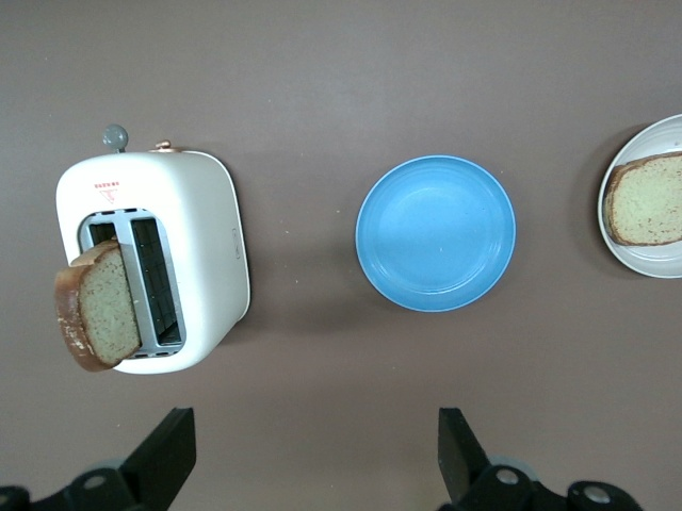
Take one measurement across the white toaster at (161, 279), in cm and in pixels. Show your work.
Real size ≈ 21.6 cm
Edges: (136, 152), (179, 369)
Apparent size = √((179 − 136)² + (369 − 152)²) = 221 px
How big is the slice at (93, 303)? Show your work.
Real size ≈ 10.3 cm
Edges: (81, 254), (109, 368)
Apparent size = √((109 − 81)² + (368 − 254)²) = 117 px
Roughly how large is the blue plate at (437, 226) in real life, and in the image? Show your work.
Real size ≈ 19.8 cm
Edges: (356, 233), (515, 233)
Apparent size = 515 − 356 = 159 px
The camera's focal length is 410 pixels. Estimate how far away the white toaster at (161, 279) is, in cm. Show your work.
Depth = focal length × real size / apparent size = 410 × 21.6 / 221 = 40.1 cm
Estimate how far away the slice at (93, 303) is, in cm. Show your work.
Depth = focal length × real size / apparent size = 410 × 10.3 / 117 = 36.1 cm
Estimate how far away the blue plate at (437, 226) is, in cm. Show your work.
Depth = focal length × real size / apparent size = 410 × 19.8 / 159 = 51.1 cm
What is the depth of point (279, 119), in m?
0.51
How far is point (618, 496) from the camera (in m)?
0.09
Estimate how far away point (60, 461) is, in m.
0.65
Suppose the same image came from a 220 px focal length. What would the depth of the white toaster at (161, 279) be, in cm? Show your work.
Depth = focal length × real size / apparent size = 220 × 21.6 / 221 = 21.5 cm
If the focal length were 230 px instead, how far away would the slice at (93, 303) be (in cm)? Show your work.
Depth = focal length × real size / apparent size = 230 × 10.3 / 117 = 20.2 cm
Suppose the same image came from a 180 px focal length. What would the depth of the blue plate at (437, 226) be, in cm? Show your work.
Depth = focal length × real size / apparent size = 180 × 19.8 / 159 = 22.4 cm
